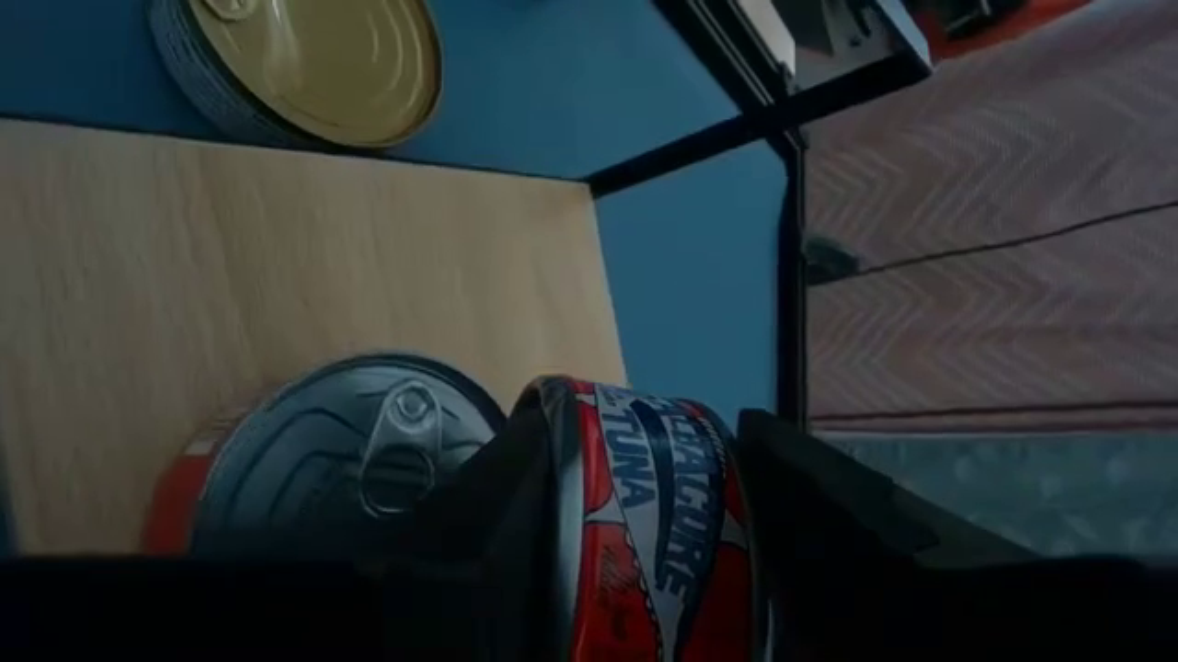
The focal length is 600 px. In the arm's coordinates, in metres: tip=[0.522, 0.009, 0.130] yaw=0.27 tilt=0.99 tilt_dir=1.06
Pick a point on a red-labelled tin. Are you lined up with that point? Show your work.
Red-labelled tin: at (648, 525)
Spot straight below the gripper: (652, 436)
Offset right in the image ≈ -0.018 m
Offset up in the image ≈ -0.015 m
Image right, in the arm's axes = (cos(yaw), sin(yaw)) = (cos(0.27), sin(0.27)) = (0.964, 0.267)
Image up, in the arm's axes = (-sin(yaw), cos(yaw)) = (-0.267, 0.964)
Move = offset right * image right + offset up * image up = -0.018 * (0.964, 0.267) + (-0.015) * (-0.267, 0.964) = (-0.013, -0.019) m
New position = tip + move = (0.522, 0.009) + (-0.013, -0.019) = (0.509, -0.010) m
Distance to move = sqrt((-0.013)^2 + (-0.019)^2) = 0.023 m
Lined up (within 0.02 m)? 0.023 >= 0.02, so no
